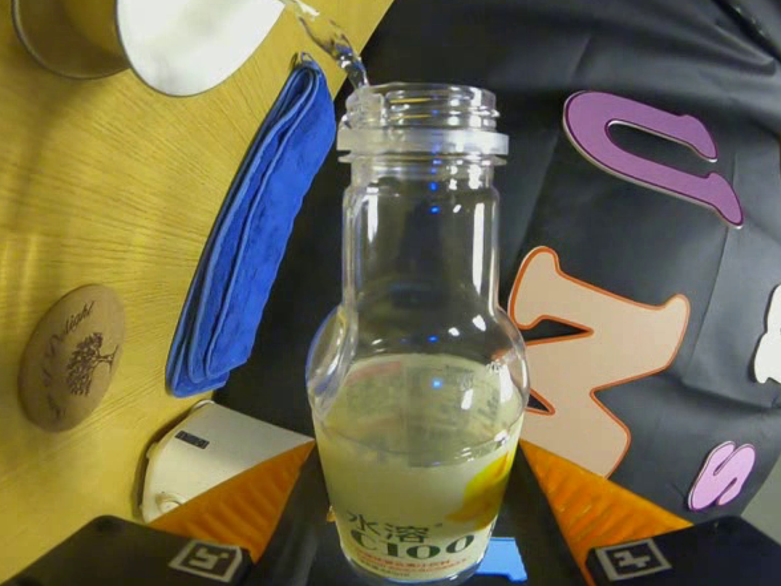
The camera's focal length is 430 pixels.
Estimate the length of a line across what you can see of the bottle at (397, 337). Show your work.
Physical span ≈ 5.3 cm
Edge pixels: (316, 337), (520, 337)
Apparent span = 520 - 316 = 204 px
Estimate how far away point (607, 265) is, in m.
0.589
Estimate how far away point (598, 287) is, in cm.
58.2
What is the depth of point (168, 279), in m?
0.278
